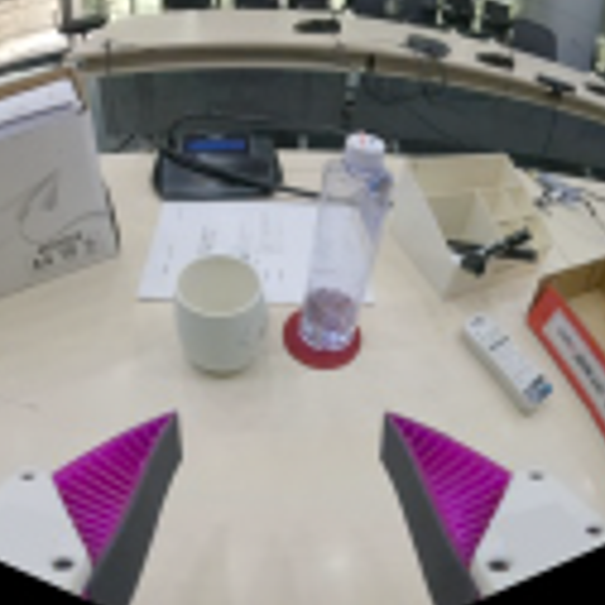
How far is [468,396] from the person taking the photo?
1.460ft

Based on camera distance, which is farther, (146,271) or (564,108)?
(564,108)

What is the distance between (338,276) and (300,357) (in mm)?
121

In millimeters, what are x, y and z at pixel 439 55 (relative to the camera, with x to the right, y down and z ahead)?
(625, -1080, 1558)

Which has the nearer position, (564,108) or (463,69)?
(463,69)

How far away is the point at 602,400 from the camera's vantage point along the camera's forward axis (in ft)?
1.346

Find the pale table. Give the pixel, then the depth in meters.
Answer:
[276,520], 0.337 meters

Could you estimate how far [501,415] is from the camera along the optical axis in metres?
0.429

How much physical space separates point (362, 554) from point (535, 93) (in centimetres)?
212.0

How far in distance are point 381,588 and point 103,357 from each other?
1.210 feet

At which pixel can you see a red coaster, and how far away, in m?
(324,362), 0.457 m

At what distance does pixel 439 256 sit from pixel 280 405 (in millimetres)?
281

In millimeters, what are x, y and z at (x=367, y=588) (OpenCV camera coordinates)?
(58, 250, 297)

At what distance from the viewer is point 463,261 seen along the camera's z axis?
1.587 feet

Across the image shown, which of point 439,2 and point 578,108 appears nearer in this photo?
point 578,108

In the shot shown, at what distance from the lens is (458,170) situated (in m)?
0.595

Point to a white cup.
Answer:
(218, 314)

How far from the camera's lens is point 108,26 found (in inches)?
65.66

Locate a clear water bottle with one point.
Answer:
(343, 247)

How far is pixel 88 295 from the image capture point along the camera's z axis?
481 millimetres

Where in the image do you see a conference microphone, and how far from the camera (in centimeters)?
(223, 160), 65.7 centimeters

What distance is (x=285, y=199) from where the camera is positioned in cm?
65.8
